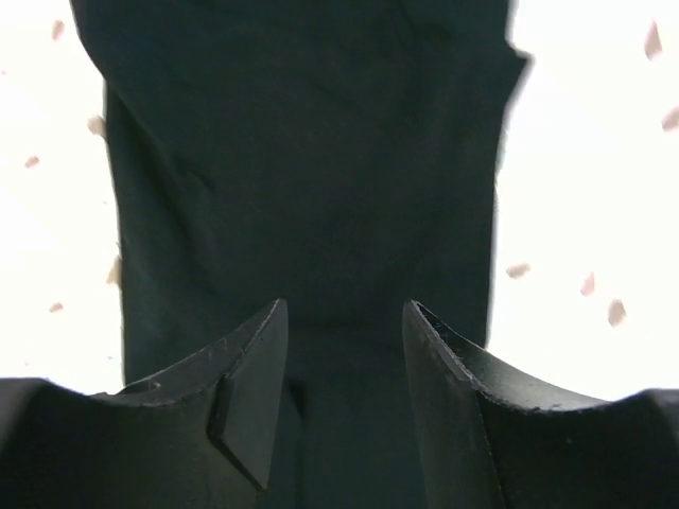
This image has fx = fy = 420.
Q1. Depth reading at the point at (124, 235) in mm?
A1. 285

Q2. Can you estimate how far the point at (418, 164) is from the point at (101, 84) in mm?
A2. 221

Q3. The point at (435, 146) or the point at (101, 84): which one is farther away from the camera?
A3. point at (101, 84)

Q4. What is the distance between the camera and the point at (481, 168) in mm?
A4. 242

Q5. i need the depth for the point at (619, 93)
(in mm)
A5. 229

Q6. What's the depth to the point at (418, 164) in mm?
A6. 245

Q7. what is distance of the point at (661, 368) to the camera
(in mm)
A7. 240

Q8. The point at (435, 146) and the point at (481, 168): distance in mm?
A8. 29

